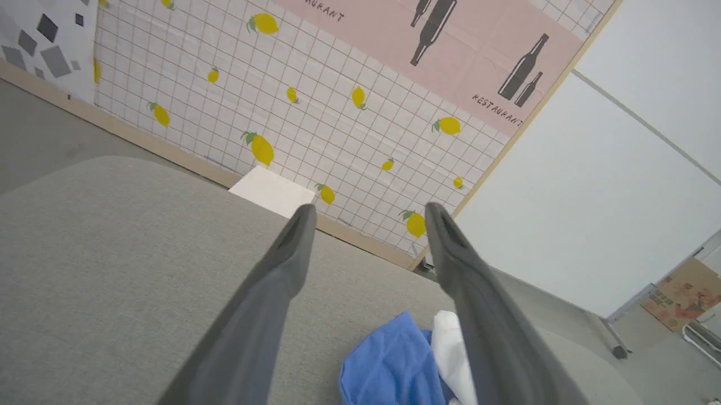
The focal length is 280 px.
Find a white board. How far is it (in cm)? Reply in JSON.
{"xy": [592, 211], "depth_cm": 113.0}
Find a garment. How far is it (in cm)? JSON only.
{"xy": [389, 373], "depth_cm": 27.2}
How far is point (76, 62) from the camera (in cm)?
82.2
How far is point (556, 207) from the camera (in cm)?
113.5
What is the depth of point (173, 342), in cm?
23.5
